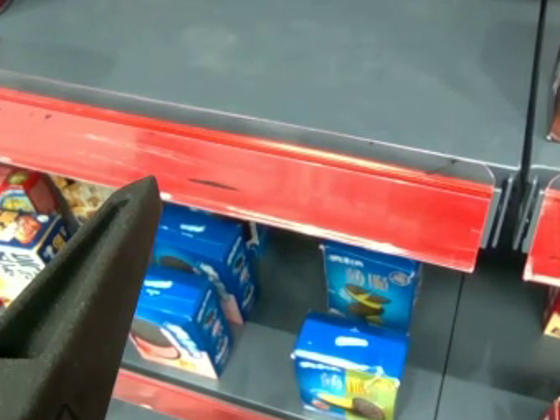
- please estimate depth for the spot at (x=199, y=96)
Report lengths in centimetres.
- 27.0 centimetres
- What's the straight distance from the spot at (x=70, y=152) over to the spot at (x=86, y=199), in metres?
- 0.439 metres
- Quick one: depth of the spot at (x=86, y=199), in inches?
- 28.0 inches
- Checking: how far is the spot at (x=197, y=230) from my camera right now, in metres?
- 0.547 metres
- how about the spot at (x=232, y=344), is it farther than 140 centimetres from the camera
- no
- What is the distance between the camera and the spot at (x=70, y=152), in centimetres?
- 29.4 centimetres
